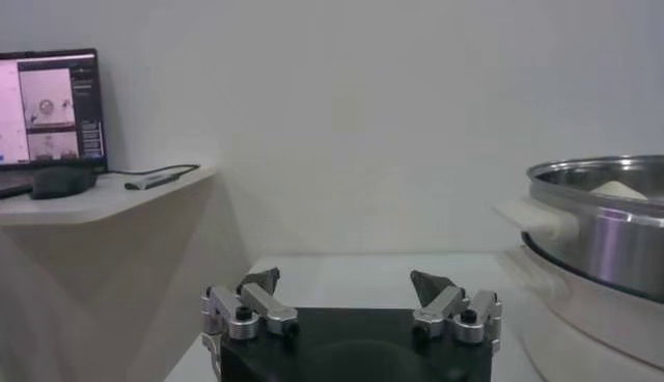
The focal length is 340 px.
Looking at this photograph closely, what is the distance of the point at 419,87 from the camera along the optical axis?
65.4 centimetres

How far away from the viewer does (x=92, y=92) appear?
2.322 ft

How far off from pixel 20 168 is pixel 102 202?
478mm

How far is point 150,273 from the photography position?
78.9cm

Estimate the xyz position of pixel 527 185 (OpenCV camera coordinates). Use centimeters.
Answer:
(38.1, -2.2, 66.3)

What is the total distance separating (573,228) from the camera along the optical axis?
0.286 metres

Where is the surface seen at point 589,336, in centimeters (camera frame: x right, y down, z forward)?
(22.3, 12.1, 29.4)

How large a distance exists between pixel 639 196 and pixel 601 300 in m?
0.198

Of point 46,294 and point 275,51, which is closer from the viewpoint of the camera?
point 275,51

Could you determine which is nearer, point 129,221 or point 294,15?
point 294,15

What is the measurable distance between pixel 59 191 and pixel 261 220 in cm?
35.2

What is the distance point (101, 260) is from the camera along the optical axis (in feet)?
2.618

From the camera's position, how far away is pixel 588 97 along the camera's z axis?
0.626m

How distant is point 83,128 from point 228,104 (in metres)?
0.314

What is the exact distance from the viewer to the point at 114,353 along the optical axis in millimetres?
840

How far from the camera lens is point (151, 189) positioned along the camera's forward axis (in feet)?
1.675

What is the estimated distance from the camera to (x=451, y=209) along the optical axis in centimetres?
68.6

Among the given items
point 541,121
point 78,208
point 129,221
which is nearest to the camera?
point 78,208

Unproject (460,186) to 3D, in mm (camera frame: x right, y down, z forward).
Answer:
(253, -20, 677)

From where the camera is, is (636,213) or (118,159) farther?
(118,159)

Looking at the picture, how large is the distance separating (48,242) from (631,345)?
1058mm

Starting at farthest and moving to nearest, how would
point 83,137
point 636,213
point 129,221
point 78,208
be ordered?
point 129,221 > point 83,137 > point 78,208 > point 636,213

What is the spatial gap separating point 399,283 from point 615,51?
568mm
